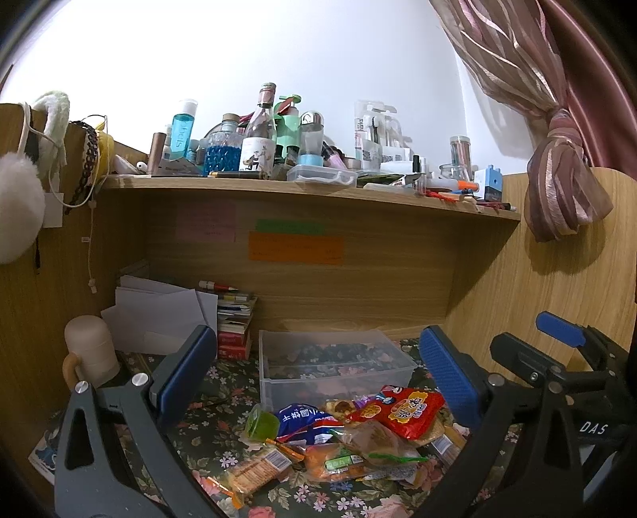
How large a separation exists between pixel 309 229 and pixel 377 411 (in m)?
0.378

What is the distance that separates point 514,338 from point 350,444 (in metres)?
0.203

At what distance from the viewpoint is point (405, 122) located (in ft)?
1.726

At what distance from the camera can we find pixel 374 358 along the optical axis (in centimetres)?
49.3

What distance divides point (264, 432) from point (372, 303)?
15.64 inches

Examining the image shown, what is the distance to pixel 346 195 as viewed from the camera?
12.17 inches

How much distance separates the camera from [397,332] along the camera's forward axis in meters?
0.596

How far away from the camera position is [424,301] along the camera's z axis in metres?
0.591

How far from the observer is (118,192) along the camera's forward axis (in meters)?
0.328

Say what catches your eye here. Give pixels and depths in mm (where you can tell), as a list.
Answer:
- clear box [339, 379]
- red packet [402, 411]: 251 mm
- wooden shelf [311, 191]: 302 mm
- orange-wrapped biscuit pack [259, 470]
- floral cloth [215, 442]: 225 mm
- green jelly cup [261, 426]: 250 mm

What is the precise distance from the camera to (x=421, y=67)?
19.67 inches

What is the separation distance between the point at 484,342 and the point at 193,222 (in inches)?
27.67

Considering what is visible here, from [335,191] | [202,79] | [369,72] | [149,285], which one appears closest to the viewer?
[335,191]

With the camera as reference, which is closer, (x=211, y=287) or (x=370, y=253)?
(x=211, y=287)

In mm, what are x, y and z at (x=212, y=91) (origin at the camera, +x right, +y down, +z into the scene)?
(-259, -403, 451)

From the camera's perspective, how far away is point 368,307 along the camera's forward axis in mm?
573

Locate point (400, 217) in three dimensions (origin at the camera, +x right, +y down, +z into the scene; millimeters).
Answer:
(190, -96, 545)

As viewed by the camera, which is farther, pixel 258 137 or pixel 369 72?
pixel 369 72
